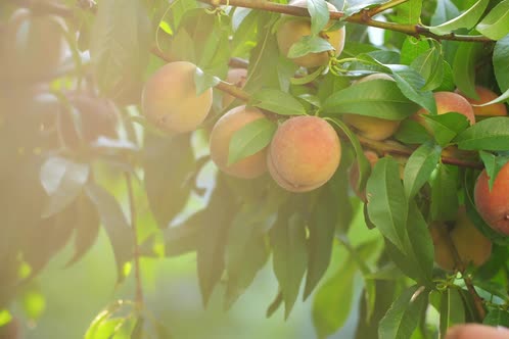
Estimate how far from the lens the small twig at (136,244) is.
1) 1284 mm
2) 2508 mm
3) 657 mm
1) 1284 mm
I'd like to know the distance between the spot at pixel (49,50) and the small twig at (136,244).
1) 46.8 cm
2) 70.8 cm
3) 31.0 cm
3) 31.0 cm
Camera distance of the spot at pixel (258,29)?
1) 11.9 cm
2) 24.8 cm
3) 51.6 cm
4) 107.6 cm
4) 107.6 cm
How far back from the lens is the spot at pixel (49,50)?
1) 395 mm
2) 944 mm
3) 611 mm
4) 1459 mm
4) 1459 mm
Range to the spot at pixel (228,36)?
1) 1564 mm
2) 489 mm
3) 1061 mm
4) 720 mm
3) 1061 mm
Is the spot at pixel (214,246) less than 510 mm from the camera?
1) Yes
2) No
2) No
